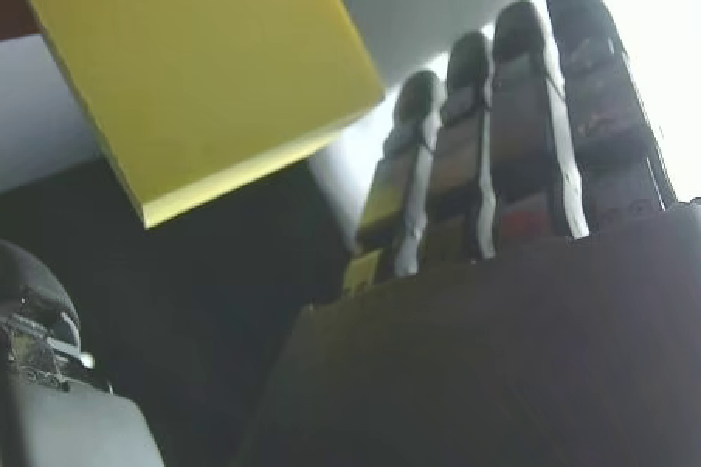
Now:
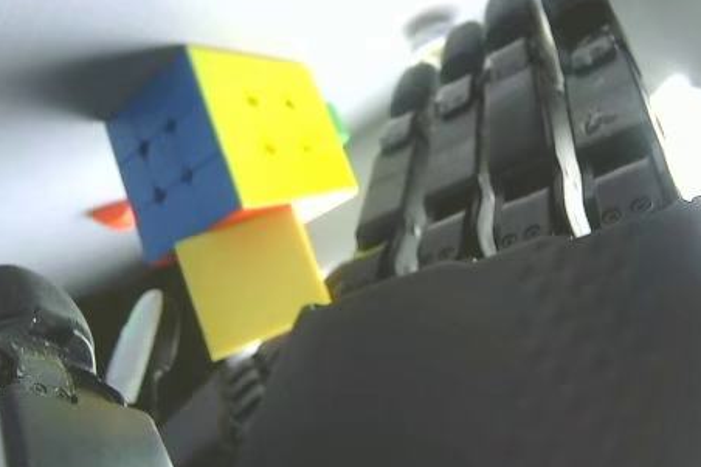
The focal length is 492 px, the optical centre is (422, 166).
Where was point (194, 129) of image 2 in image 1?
out of view
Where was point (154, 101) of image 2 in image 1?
out of view
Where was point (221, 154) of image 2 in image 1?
out of view
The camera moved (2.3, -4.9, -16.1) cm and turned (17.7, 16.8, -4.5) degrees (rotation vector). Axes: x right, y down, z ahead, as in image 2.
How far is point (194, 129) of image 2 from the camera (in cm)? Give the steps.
In image 1: out of view, so can't triangulate
Estimated depth ≈ 20.8 cm
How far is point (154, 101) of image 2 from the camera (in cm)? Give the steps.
In image 1: out of view, so can't triangulate
Estimated depth ≈ 22.0 cm
